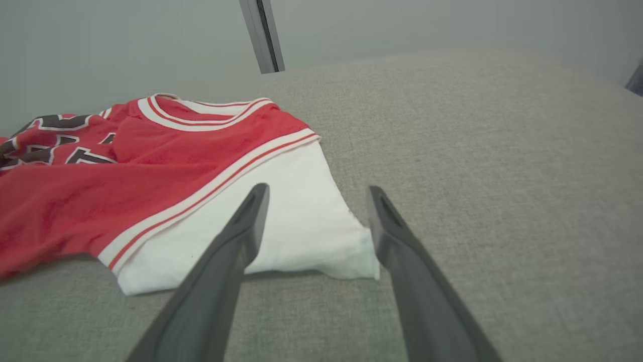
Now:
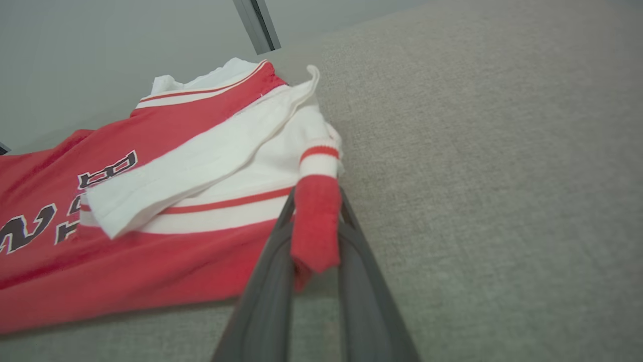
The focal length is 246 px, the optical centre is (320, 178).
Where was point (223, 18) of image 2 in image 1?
[231, 31]
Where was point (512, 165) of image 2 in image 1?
[497, 224]
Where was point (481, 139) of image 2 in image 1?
[472, 195]
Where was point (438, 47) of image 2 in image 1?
[437, 98]
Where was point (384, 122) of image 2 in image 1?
[383, 165]
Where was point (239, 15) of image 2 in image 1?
[247, 30]
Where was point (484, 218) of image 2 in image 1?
[469, 273]
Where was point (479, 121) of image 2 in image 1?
[470, 177]
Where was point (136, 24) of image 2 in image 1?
[143, 23]
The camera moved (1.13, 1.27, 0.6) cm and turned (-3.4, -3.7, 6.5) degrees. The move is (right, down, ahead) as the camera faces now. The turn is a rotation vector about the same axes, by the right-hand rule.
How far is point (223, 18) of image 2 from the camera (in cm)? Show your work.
Match in image 1: (231, 31)
Lens distortion: small
With the camera's turn undone = (231, 31) rotated by (3.4, 3.7, -6.5) degrees = (229, 25)
Shift in y = 25 − 18 = 7 px, too small to triangulate
Depth by eye ≈ 55.8 cm
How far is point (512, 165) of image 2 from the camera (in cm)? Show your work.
Match in image 1: (497, 224)
Lens distortion: small
With the camera's turn undone = (497, 224) rotated by (3.4, 3.7, -6.5) degrees = (524, 189)
Shift in y = 189 − 165 = 24 px
Pixels from centre = 189 − 178 = 11 px
Depth = (focal length × move down − pixels from centre × move ahead) / shift = (246 × 1.27 − 11 × 0.6) / 24 = (312.42 − 6.6) / 24 = 305.82 / 24 = 12.7 cm
